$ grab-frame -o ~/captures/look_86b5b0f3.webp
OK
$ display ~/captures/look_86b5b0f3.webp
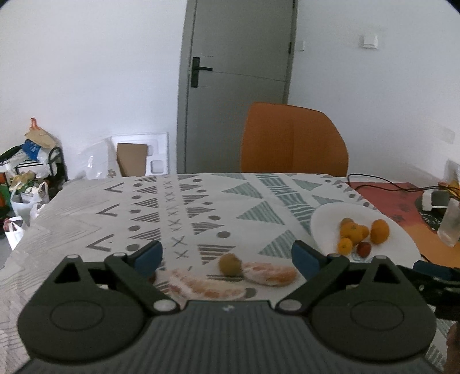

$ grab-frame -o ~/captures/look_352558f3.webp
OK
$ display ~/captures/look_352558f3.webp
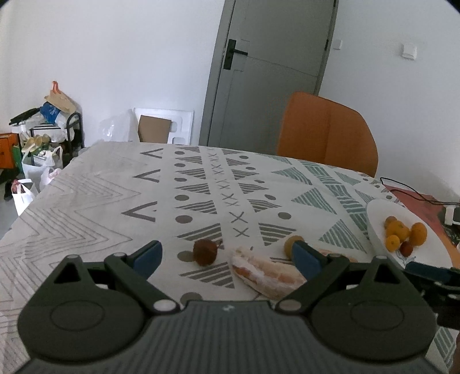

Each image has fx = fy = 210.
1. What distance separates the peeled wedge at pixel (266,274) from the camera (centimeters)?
17.5
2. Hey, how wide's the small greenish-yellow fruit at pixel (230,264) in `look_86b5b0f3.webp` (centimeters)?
2.7
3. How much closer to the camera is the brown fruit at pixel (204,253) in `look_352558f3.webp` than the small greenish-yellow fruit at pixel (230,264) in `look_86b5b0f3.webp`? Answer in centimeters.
5.0
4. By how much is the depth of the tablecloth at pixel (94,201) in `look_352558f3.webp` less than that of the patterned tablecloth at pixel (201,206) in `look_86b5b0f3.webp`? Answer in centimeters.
12.7
